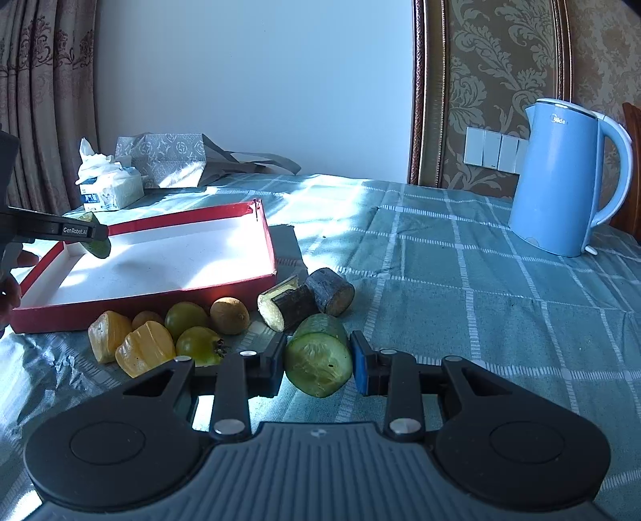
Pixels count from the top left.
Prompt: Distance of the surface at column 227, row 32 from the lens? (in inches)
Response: 26.3 in from the camera.

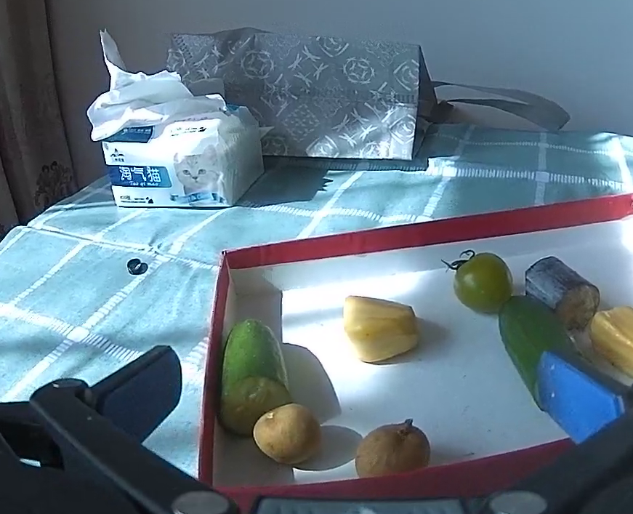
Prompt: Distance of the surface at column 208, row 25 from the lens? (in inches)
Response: 34.7 in from the camera.

